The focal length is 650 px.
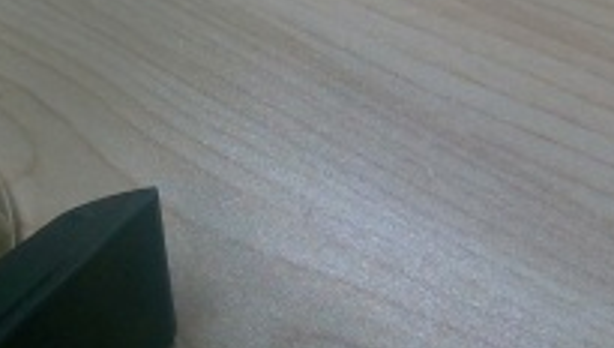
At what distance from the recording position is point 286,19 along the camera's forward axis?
113 mm

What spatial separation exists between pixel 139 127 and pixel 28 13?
0.110 feet

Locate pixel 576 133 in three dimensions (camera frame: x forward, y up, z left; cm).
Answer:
(9.4, 0.6, -4.1)

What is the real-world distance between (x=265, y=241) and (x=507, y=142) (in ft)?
0.13

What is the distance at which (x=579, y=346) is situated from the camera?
0.08 metres

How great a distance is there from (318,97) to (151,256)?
3.9cm

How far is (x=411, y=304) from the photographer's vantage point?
87 mm

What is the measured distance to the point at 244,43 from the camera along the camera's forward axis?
11.2 centimetres

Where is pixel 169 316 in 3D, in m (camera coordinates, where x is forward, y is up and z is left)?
(0.088, -0.018, 0.017)

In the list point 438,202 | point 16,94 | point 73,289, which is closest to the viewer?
point 73,289

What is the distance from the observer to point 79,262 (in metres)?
0.07

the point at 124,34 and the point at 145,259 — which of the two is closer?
the point at 145,259

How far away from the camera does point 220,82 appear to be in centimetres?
10.9

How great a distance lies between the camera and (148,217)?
78mm

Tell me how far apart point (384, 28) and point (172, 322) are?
5.6 centimetres

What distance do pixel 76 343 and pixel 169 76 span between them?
0.06 meters

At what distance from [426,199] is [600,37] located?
0.135 ft

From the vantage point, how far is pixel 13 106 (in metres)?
0.11

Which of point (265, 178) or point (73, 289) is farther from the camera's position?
point (265, 178)

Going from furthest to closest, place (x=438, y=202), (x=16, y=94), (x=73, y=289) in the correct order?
(x=16, y=94), (x=438, y=202), (x=73, y=289)

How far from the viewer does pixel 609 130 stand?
9.3 cm

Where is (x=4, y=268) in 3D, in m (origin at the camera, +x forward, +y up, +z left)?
(0.067, -0.009, 0.028)

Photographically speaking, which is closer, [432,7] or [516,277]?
[516,277]
